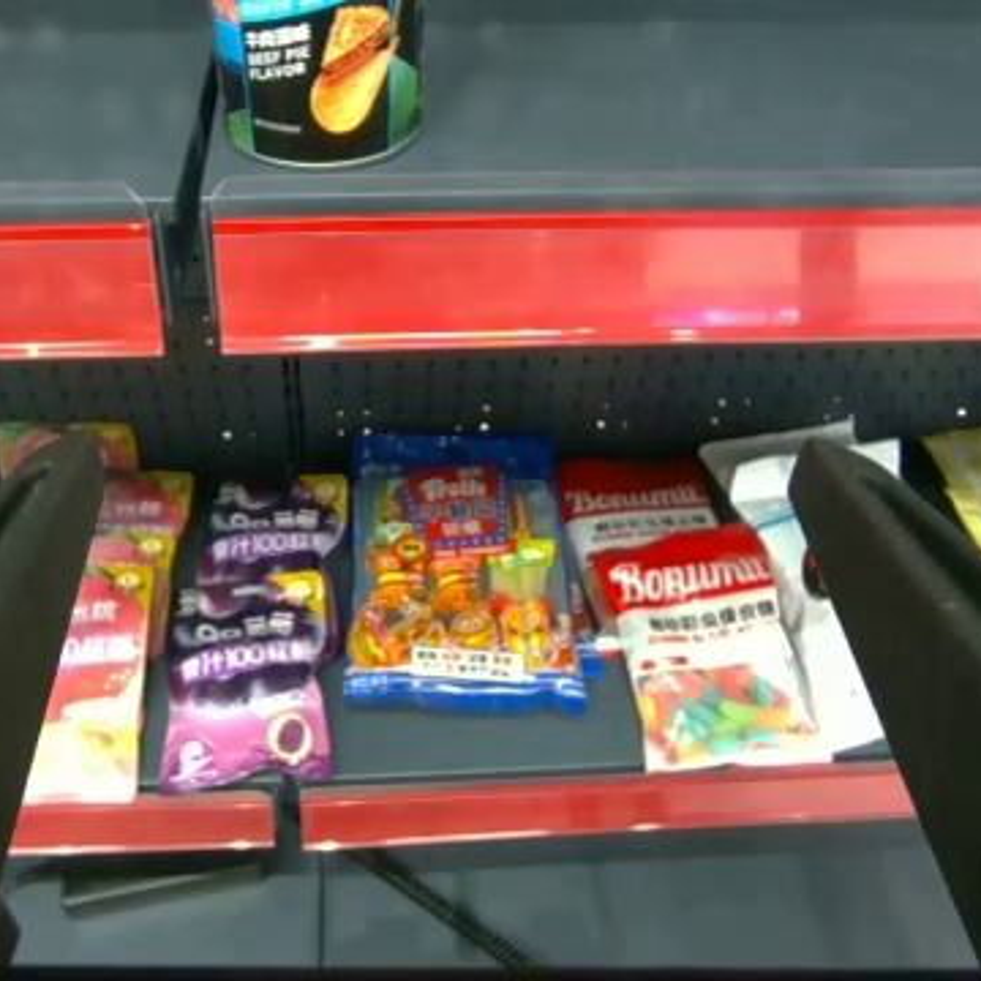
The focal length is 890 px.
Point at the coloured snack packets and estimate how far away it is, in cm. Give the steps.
Position in the image: (456, 570)
Edge pixels: (354, 570), (572, 575)
Apparent size = √((572 − 354)² + (575 − 570)²) = 218 px
Actual size ≈ 15.4 cm
Depth = focal length × actual size ÷ apparent size = 890 × 15.4 ÷ 218 = 62.9 cm
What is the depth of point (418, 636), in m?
0.590
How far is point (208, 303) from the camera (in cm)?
26.9
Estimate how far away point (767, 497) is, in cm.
65.8
